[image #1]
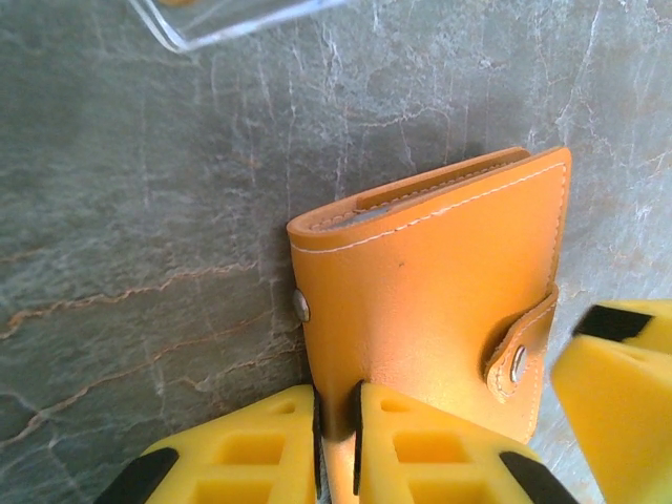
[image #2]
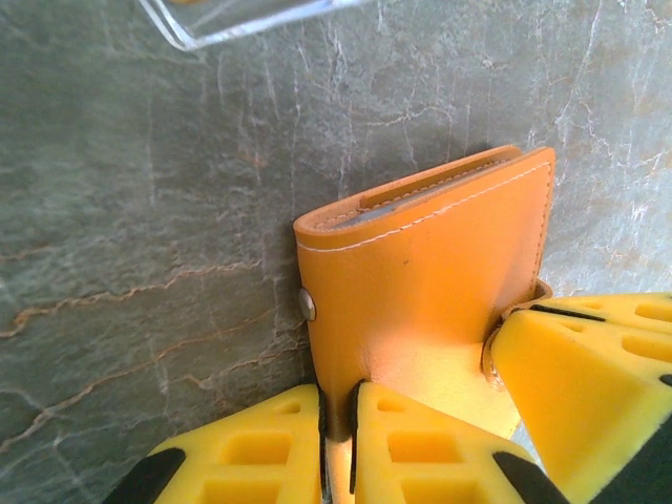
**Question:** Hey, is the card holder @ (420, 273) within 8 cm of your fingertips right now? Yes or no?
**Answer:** Yes

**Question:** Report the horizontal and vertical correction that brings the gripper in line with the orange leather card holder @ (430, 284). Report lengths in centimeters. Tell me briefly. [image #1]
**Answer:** That's 1.9 cm to the right and 2.9 cm up.

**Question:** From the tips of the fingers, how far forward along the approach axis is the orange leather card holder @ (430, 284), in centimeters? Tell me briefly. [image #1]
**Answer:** About 0.6 cm.

